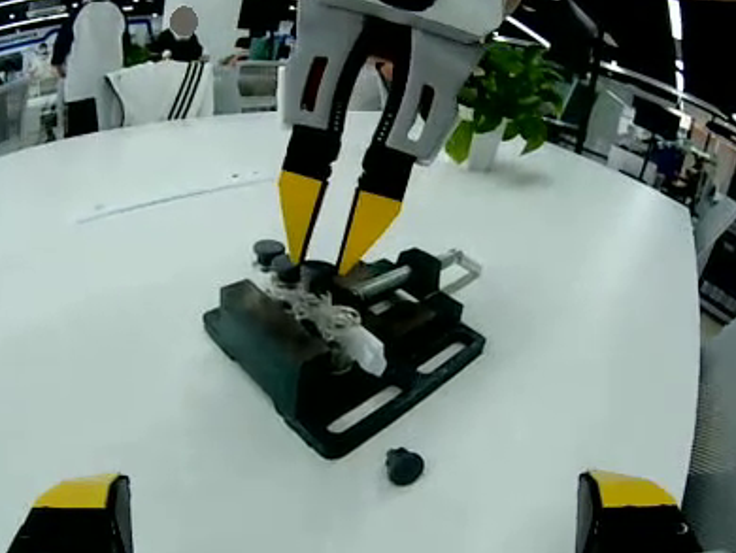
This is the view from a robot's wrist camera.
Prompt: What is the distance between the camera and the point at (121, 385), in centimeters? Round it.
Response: That's 20 cm.

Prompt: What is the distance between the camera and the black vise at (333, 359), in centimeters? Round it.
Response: That's 20 cm.

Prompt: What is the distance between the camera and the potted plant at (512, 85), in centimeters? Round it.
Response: That's 68 cm.

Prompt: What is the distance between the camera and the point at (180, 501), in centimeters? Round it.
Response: That's 15 cm.

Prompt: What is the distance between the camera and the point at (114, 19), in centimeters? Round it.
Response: That's 137 cm.

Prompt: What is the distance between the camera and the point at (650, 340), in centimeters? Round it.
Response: That's 34 cm.

